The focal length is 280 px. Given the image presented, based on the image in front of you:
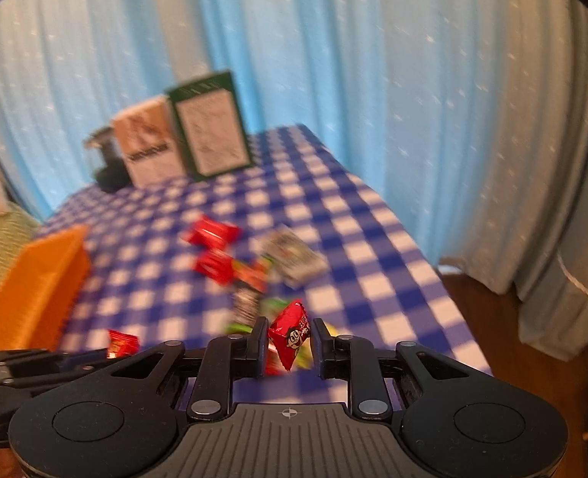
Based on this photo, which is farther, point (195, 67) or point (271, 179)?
point (195, 67)

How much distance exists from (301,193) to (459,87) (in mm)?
634

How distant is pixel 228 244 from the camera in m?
0.373

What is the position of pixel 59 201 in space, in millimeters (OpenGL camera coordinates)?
(-1160, 207, -1060)

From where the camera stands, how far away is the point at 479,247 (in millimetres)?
1038

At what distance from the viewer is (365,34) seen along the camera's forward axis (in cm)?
59.6

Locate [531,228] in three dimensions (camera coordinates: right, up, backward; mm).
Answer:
(898, 58, -803)

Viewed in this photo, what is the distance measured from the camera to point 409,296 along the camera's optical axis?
268 mm

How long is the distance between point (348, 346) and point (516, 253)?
1.193m

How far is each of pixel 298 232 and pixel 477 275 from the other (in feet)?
3.660

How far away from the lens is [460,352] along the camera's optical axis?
0.683ft

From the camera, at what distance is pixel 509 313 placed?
0.975 m

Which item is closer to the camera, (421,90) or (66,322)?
(66,322)

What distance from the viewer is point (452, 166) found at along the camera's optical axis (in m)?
0.807

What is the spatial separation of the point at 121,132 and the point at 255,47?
399 millimetres

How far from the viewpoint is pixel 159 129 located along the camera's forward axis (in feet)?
1.746

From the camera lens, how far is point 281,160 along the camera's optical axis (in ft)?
1.832

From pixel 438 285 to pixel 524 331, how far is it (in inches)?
41.87

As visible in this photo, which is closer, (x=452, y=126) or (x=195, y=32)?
(x=195, y=32)

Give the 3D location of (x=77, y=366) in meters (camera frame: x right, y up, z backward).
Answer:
(-0.145, -0.083, -0.136)

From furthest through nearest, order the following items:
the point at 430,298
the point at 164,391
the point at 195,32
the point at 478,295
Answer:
the point at 478,295 > the point at 195,32 > the point at 430,298 > the point at 164,391

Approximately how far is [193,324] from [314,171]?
0.327 m

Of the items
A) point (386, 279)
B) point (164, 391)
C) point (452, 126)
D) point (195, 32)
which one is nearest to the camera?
point (164, 391)
